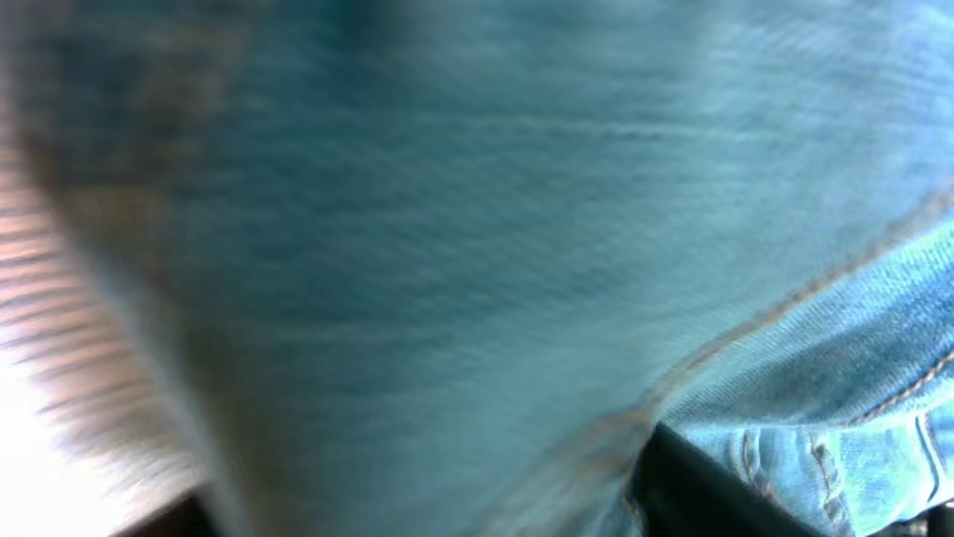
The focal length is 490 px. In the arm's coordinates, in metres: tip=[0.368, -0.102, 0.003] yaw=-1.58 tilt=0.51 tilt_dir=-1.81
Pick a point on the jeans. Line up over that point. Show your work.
Jeans: at (531, 224)
Spot straight below the gripper: (445, 395)
Gap right in the image ≈ 0.027 m
Gap up in the image ≈ 0.030 m
Image right, in the arm's axes = (cos(yaw), sin(yaw)) = (cos(-1.58), sin(-1.58)) = (-0.009, -1.000)
Image up, in the arm's axes = (-sin(yaw), cos(yaw)) = (1.000, -0.009)
Move = gap right · image right + gap up · image up = 0.027 · (-0.009, -1.000) + 0.030 · (1.000, -0.009) = (0.030, -0.027) m
Target = tip + move = (0.368, -0.102) + (0.030, -0.027) = (0.398, -0.129) m
Distance to move = √(0.030² + (-0.027)²) = 0.040 m
Lined up to begin with (within 0.02 m)? 0.040 ≥ 0.02, so no
